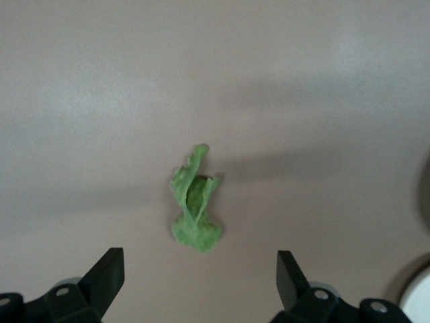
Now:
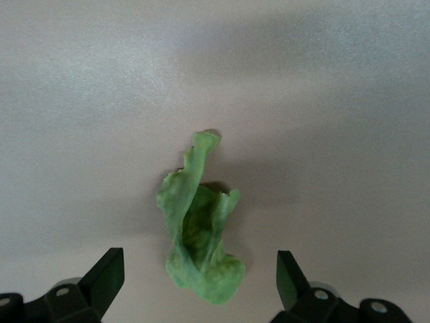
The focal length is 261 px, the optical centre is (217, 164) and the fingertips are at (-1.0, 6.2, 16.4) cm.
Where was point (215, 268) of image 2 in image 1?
[203, 224]
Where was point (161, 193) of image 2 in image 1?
[173, 179]
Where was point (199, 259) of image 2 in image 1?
[195, 215]
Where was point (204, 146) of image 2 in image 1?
[200, 152]
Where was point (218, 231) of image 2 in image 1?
[206, 200]
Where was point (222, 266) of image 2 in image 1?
[207, 225]
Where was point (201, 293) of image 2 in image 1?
[194, 238]
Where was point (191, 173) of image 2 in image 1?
[191, 167]
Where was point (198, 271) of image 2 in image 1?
[194, 221]
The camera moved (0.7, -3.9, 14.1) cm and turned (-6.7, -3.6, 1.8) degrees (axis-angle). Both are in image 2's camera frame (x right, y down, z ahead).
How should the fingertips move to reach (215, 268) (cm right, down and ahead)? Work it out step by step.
Match in image 1: (203, 224)
Lens distortion: small
Corrected for the turn = (203, 224) rotated by (6.7, 3.6, -1.8) degrees = (221, 193)
Disparity in y = 193 - 268 = -75 px
Pixels from centre = 193 - 164 = 29 px
Depth = (focal length × move down - pixels from centre × move ahead) / disparity = (261 × (-3.9) - 29 × 14.1) / (-75) = (-1017.9 - 408.9) / (-75) = -1426.8 / (-75) = 19.0 cm
Right of the camera = (x - centre x) × depth / focal length = (215 - 217) × 19.0 / 261 = -0.1 cm
Down from the camera = (y - centre y) × depth / focal length = (268 - 164) × 19.0 / 261 = 7.6 cm
From the fingertips = (right, down, depth) - fingertips = (-0.1, 7.6, 19.0) - (-1.0, 6.2, 16.4) = (0.9, 1.4, 2.6) cm
Would the fingertips close on that exact spot? no
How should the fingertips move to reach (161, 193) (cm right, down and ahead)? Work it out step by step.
Match in image 1: (173, 179)
Lens distortion: small
Corrected for the turn = (173, 179) rotated by (6.7, 3.6, -1.8) degrees = (190, 150)
Disparity in y = 150 - 193 = -43 px
Pixels from centre = 150 - 164 = -14 px
Depth = (focal length × move down - pixels from centre × move ahead) / disparity = (261 × (-3.9) - (-14) × 14.1) / (-43) = (-1017.9 - (-197.4)) / (-43) = -820.5 / (-43) = 19.1 cm
Right of the camera = (x - centre x) × depth / focal length = (161 - 217) × 19.1 / 261 = -4.1 cm
Down from the camera = (y - centre y) × depth / focal length = (193 - 164) × 19.1 / 261 = 2.1 cm
From the fingertips = (right, down, depth) - fingertips = (-4.1, 2.1, 19.1) - (-1.0, 6.2, 16.4) = (-3.1, -4.1, 2.7) cm
Would the fingertips close on that exact spot? no
